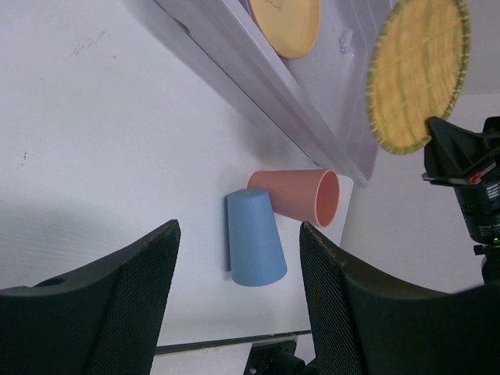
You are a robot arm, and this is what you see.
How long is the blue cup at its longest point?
5.5 in
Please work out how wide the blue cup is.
2.9 in
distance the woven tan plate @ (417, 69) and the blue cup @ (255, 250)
11.6 in
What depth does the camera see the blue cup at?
17.0 in
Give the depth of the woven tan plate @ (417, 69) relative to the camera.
12.8 in
